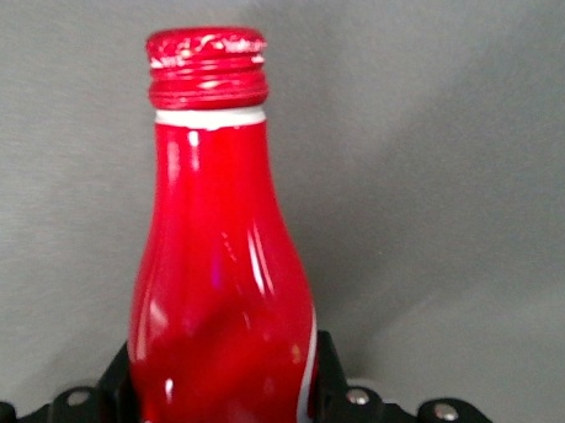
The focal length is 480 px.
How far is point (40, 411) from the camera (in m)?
0.109
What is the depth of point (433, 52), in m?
0.147
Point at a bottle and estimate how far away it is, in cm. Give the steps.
Position in the image: (222, 337)
Edges: (143, 256), (297, 256)
Apparent size = 297 - 143 = 154 px
True size: about 3.9 cm
Depth = focal length * true size / apparent size = 480 * 3.9 / 154 = 12.2 cm
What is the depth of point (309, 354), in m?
0.123
